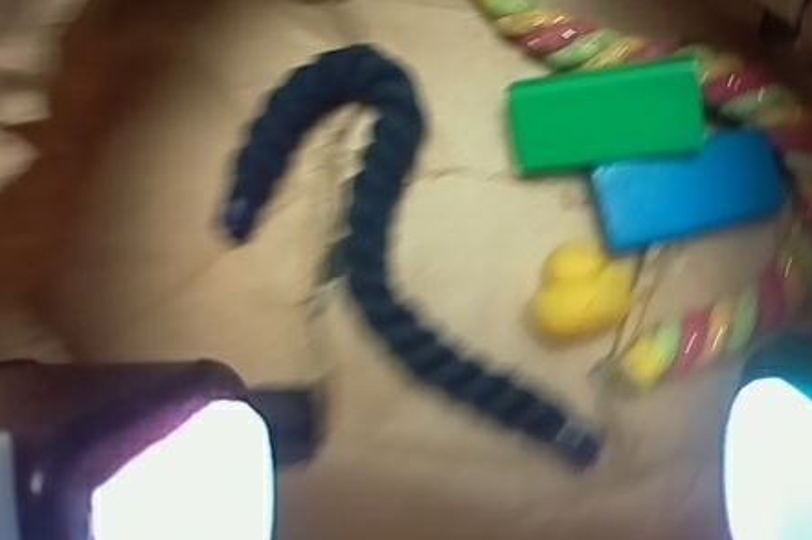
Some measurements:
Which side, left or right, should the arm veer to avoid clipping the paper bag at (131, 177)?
Right

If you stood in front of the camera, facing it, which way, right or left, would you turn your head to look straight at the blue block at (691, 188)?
Left

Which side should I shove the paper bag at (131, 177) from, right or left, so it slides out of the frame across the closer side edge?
Right

